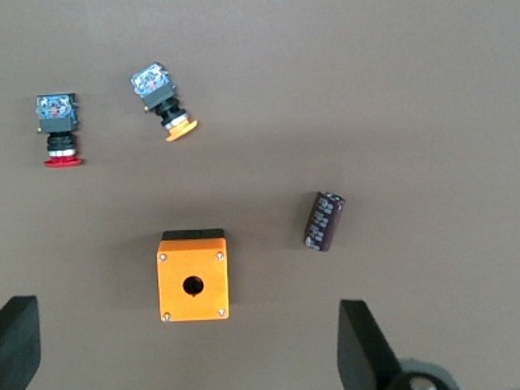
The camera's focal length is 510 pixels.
> What's the fingertip-to-target distance if the target is the orange box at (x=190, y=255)?
~0.371 m
